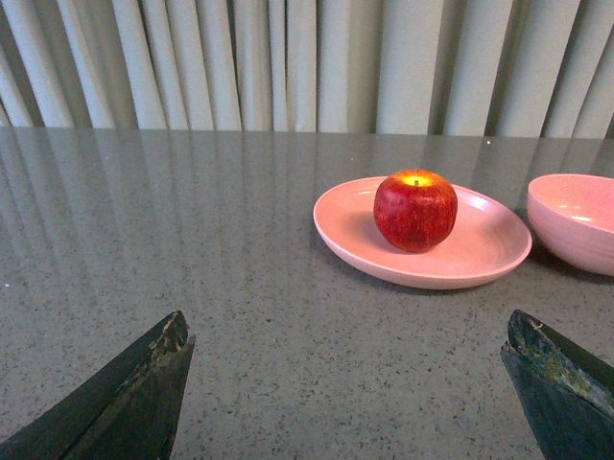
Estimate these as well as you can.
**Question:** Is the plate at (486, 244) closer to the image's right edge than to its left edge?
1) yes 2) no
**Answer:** 1) yes

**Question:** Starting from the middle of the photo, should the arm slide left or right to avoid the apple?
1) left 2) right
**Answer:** 1) left

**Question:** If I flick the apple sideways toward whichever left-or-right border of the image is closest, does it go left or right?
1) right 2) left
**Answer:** 1) right

